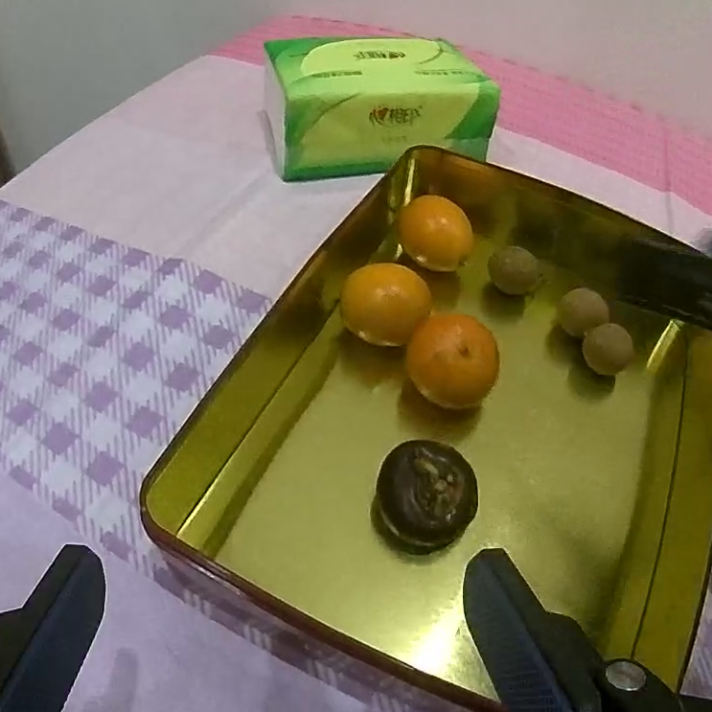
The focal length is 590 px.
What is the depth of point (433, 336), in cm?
23.1
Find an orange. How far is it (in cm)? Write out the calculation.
Location: (451, 351)
Edge pixels: (452, 313), (452, 408)
Apparent size = 408 − 313 = 95 px
Actual size ≈ 3.9 cm
Distance = focal length × actual size ÷ apparent size = 590 × 3.9 ÷ 95 = 24.2 cm
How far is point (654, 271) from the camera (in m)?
0.136
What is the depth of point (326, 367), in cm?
25.6
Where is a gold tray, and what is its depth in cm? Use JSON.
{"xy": [601, 481], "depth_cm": 22.1}
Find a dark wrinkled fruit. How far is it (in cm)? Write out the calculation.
Location: (424, 490)
Edge pixels: (425, 440), (425, 551)
Apparent size = 551 − 440 = 111 px
Actual size ≈ 4.0 cm
Distance = focal length × actual size ÷ apparent size = 590 × 4.0 ÷ 111 = 21.3 cm
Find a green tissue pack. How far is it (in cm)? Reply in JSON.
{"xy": [345, 104], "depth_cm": 30.3}
